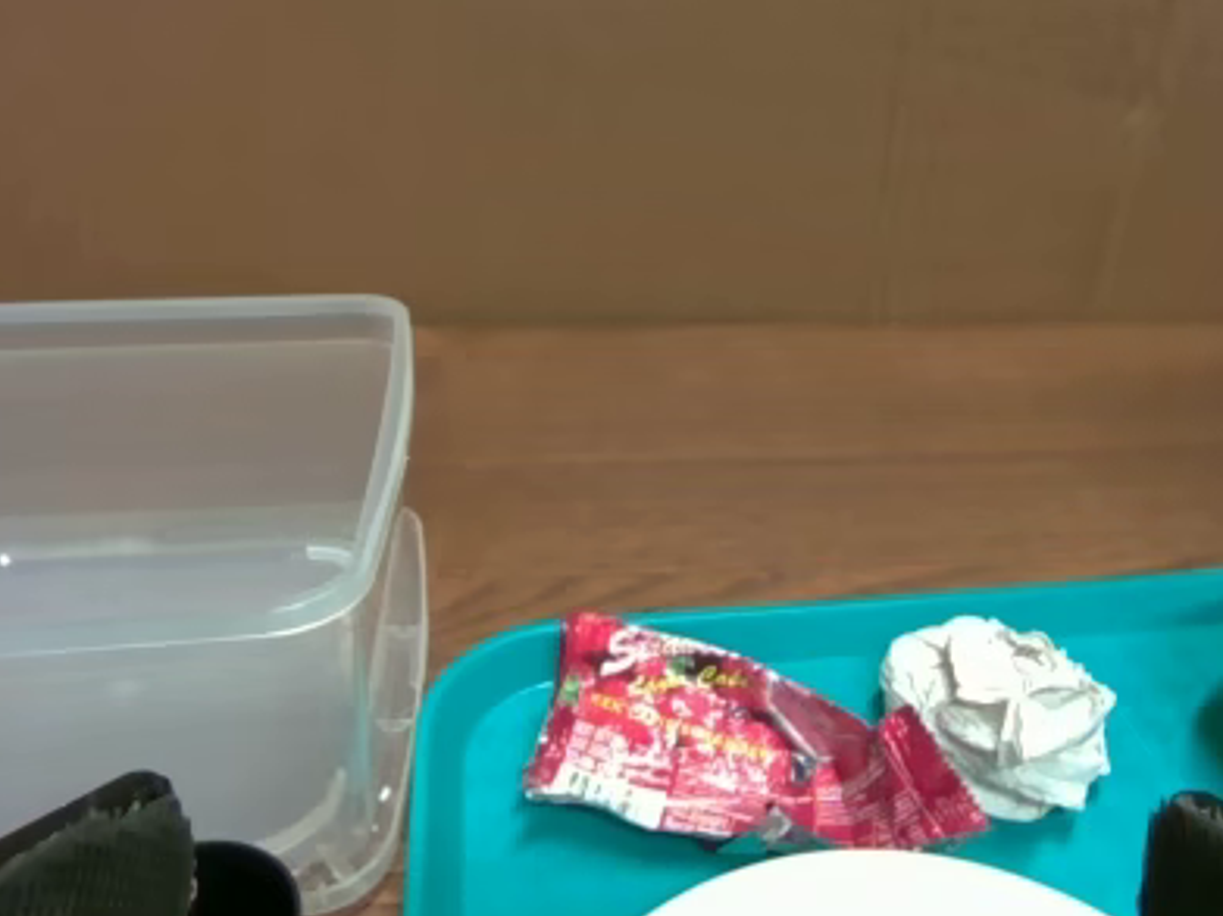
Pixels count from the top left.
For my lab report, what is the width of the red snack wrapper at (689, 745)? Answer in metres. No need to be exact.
roughly 0.05 m

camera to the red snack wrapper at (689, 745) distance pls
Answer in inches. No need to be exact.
roughly 12 in

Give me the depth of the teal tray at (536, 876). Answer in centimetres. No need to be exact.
roughly 28 cm

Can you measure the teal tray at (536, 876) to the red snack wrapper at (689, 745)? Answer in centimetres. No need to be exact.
roughly 6 cm

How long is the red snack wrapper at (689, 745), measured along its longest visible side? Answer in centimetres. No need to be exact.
roughly 13 cm

